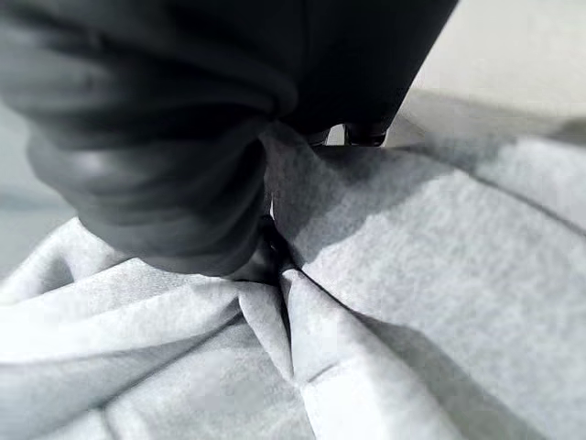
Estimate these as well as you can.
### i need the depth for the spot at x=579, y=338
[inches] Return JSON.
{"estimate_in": 2.7}

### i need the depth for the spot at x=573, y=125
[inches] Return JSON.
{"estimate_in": 6.7}

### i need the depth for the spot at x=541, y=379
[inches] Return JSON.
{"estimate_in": 2.8}

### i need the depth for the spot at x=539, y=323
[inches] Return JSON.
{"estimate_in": 2.9}

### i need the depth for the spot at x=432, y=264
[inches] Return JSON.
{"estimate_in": 3.3}

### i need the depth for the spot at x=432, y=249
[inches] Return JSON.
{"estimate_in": 3.3}

